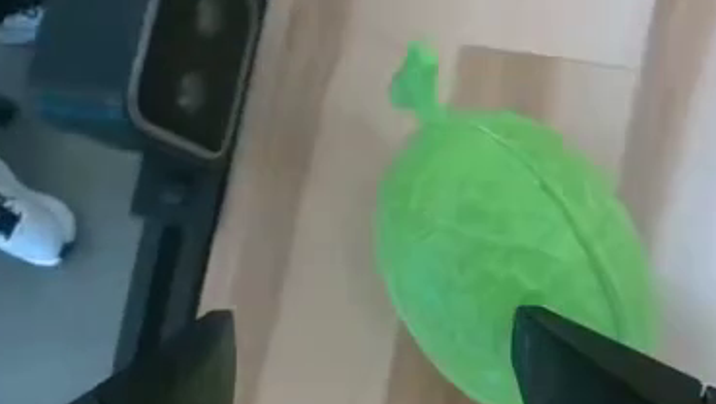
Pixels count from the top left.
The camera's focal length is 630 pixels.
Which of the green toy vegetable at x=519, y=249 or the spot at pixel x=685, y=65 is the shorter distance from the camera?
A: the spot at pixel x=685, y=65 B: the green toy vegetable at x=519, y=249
B
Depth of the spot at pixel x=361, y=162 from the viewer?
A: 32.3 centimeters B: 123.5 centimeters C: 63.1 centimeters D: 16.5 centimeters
D
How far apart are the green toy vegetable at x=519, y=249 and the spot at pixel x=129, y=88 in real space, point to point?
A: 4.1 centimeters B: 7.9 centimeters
B
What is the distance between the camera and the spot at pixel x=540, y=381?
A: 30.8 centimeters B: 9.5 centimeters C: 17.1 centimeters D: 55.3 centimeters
B
